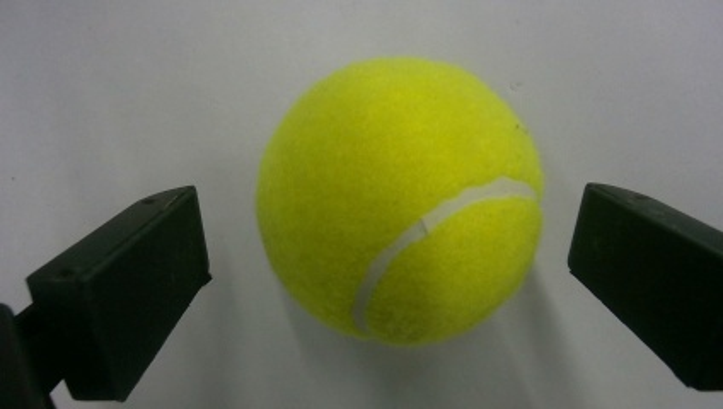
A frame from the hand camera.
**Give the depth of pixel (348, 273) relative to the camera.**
6.5 cm

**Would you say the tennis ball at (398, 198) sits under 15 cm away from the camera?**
yep

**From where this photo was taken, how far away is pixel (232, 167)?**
13.2 cm

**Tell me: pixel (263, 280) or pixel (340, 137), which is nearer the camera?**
pixel (340, 137)

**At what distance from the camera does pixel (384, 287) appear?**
6.5 cm

